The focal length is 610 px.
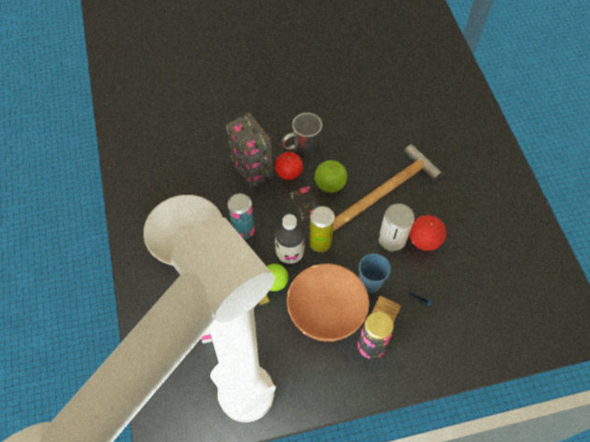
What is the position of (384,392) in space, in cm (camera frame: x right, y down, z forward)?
(19.3, 36.9, 129.6)

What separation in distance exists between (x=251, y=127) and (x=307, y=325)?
1.575 feet

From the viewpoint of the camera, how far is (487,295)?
4.613 feet

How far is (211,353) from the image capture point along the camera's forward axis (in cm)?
133.8

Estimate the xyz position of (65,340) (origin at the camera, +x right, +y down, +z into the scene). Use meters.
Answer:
(-0.880, 0.458, 2.315)

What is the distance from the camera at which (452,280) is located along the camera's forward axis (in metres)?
1.424

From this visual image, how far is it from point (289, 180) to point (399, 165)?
0.288 metres

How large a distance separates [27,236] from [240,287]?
6.938ft

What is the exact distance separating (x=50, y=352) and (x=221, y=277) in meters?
1.850

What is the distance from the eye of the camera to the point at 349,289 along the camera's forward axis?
138.7 cm

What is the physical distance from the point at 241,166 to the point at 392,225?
1.341ft

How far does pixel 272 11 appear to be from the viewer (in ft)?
6.072

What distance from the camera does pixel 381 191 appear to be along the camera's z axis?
1.514 metres

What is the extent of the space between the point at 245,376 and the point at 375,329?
0.297 m

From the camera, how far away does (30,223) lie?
8.406 feet

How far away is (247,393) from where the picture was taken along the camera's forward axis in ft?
3.768

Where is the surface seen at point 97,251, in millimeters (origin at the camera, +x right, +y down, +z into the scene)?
(-815, 124, 2500)

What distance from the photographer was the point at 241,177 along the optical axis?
5.125 feet
